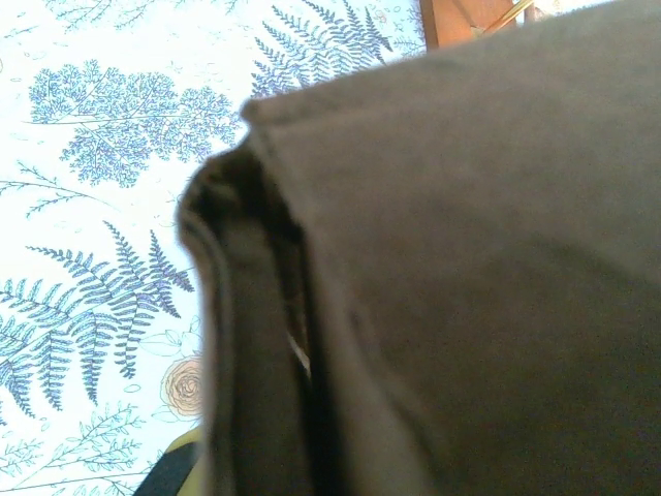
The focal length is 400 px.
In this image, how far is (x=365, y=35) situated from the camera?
37.4cm

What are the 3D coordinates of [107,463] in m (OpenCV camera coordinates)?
(-0.134, 0.127, 0.235)

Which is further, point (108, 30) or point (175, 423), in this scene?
point (108, 30)

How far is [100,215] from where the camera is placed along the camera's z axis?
256mm

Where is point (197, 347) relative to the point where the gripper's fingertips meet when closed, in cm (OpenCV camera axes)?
(-9.3, 3.2, 17.4)

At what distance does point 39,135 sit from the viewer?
25.0cm

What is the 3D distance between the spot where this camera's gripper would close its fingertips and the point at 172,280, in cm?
20.6

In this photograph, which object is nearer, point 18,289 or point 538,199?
point 538,199

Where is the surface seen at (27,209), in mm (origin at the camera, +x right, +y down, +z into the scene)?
(-185, -24, 240)

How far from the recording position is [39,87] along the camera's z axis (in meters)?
0.254

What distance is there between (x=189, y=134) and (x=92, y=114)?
0.062m

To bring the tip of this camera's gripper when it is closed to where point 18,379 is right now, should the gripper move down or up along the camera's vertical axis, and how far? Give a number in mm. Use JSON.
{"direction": "down", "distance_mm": 40}

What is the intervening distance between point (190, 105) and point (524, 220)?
0.256 meters

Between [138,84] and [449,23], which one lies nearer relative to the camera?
[138,84]

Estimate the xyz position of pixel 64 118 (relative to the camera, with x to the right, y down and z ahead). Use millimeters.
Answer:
(-174, -84, 257)

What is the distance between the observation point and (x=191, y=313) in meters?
0.269

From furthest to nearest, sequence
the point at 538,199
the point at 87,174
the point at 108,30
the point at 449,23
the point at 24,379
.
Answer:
1. the point at 449,23
2. the point at 108,30
3. the point at 87,174
4. the point at 24,379
5. the point at 538,199

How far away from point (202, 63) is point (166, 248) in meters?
0.145

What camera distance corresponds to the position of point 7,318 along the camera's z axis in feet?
0.746

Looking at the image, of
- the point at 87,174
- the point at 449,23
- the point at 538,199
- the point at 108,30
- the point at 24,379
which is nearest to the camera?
the point at 538,199

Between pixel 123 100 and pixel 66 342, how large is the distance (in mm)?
162

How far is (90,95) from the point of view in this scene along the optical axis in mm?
266

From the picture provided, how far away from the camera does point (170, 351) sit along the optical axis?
0.260m

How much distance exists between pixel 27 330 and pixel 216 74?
0.214 metres

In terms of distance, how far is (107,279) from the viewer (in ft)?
0.826

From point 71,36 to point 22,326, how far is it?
0.190 meters

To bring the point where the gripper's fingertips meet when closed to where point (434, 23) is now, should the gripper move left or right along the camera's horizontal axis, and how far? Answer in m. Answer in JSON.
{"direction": "right", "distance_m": 0.097}
